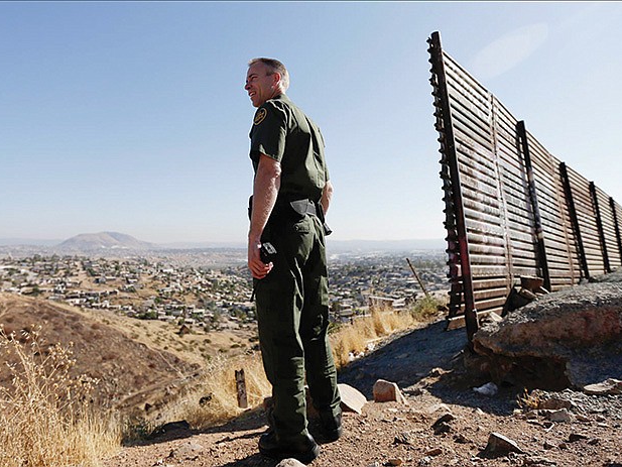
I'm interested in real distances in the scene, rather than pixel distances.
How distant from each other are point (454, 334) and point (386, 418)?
9.93 ft

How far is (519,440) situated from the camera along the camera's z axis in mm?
2247

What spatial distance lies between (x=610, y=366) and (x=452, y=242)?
1.79m

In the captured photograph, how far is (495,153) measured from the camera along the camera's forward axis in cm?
574

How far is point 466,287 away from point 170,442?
320cm

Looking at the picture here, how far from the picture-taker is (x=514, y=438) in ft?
7.50

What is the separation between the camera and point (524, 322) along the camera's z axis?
3.60m

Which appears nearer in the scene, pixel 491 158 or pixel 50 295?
pixel 491 158

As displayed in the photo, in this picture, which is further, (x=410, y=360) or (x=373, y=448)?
(x=410, y=360)

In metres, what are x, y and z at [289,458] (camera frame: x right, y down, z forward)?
(-0.11, 1.22, 2.13)

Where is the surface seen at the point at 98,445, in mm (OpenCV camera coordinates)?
(-1512, 1505, 2782)

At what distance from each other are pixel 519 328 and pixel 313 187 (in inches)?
97.2

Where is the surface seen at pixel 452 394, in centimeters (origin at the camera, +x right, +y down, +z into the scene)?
(128, 146, 354)

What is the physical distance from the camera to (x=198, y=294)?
5527 cm

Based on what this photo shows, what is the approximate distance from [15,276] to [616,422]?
70926 millimetres

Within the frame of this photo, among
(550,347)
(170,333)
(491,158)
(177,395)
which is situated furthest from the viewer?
(170,333)

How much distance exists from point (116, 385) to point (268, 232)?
19.6 meters

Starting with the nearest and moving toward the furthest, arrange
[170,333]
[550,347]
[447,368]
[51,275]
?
[550,347] → [447,368] → [170,333] → [51,275]

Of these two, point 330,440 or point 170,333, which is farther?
point 170,333

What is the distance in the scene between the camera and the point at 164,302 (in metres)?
46.4

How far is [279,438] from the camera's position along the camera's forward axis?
85.4 inches

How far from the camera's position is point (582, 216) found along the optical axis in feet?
32.3

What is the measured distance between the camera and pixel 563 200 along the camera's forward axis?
28.9 ft
